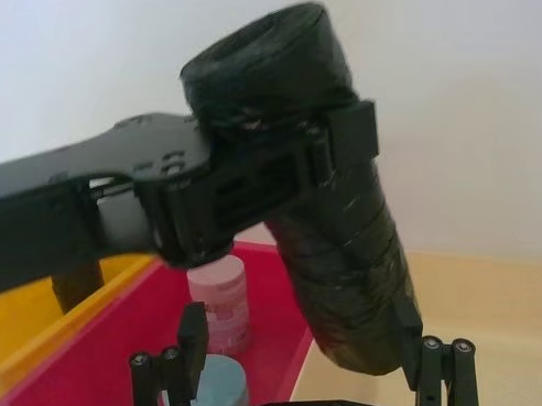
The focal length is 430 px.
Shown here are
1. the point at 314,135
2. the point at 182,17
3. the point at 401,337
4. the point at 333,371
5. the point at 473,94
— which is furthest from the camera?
the point at 182,17

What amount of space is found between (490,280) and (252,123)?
331 millimetres

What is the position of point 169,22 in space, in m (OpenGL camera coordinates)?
(-0.109, 0.194, -0.474)

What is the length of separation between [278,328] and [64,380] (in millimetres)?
188

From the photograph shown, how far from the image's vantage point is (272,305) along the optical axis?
439mm

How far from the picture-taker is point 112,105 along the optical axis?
1.802 feet

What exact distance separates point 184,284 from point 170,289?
2.7 cm

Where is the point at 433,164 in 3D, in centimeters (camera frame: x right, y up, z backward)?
(16.1, 3.8, -42.6)

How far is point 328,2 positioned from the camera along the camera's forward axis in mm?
401

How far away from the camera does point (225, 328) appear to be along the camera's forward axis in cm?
36.8

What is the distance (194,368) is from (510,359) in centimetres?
32.3

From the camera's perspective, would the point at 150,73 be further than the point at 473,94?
Yes

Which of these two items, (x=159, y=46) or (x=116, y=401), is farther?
(x=159, y=46)

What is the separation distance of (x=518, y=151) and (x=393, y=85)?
129 millimetres

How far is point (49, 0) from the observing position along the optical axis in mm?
531

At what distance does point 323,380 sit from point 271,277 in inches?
5.47

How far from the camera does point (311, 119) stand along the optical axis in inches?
5.35

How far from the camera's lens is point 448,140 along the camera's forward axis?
0.411 metres

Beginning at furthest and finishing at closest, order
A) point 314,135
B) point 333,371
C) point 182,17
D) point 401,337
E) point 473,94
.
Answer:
1. point 182,17
2. point 473,94
3. point 333,371
4. point 401,337
5. point 314,135

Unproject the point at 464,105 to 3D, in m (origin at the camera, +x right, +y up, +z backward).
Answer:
(0.177, 0.090, -0.394)

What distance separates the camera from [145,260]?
0.420 meters

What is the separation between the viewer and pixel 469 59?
1.236 ft

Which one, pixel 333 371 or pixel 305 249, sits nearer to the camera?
pixel 305 249
